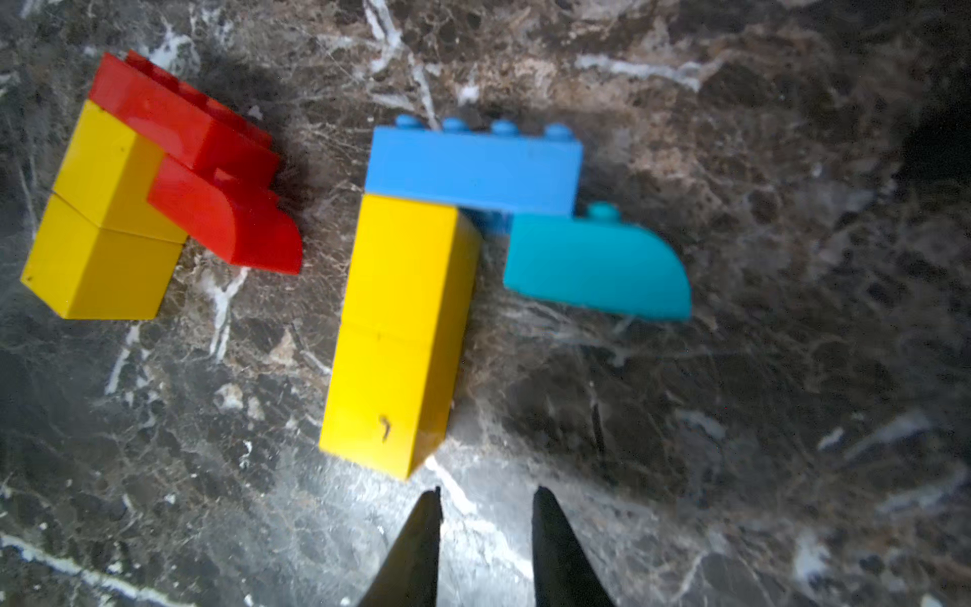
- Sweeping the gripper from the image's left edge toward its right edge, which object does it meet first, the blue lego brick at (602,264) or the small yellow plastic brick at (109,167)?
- the small yellow plastic brick
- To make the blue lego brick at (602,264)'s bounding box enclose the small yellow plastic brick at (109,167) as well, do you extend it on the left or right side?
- left
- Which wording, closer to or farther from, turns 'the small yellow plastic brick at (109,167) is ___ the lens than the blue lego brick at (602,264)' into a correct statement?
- farther from
